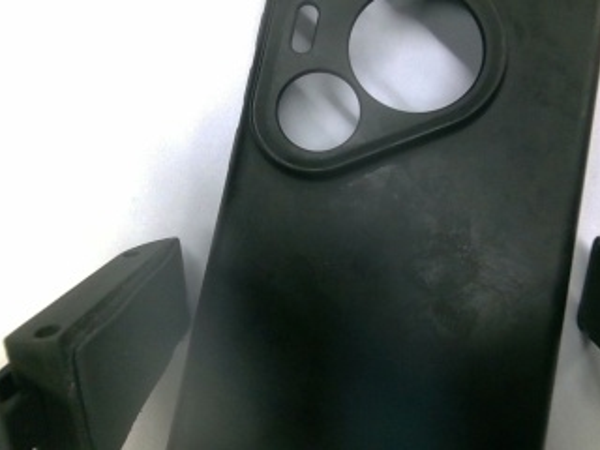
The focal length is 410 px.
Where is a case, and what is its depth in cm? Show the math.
Location: (398, 263)
Endpoints: (221, 200), (570, 251)
Span in the image = √((570 − 221)² + (251 − 200)²) = 353 px
True span ≈ 7.2 cm
Depth = focal length × true span ÷ span in the image = 410 × 7.2 ÷ 353 = 8.4 cm
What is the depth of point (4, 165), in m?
0.098
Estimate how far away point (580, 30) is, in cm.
8.8
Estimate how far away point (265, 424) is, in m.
0.075
